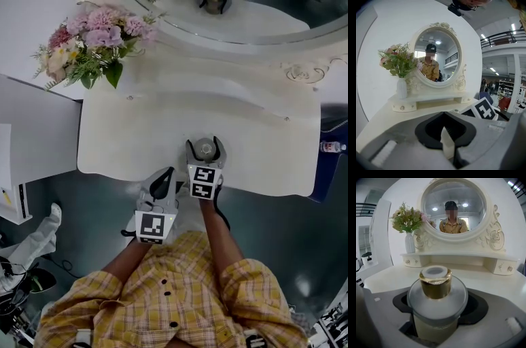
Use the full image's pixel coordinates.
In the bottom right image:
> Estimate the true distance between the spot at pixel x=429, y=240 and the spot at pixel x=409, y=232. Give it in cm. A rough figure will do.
14 centimetres or so.
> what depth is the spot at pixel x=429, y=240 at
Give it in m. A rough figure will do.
It's about 0.32 metres away.
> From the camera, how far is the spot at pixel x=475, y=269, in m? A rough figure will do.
I'd say 0.24 metres.
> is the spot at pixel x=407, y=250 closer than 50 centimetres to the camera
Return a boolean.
true
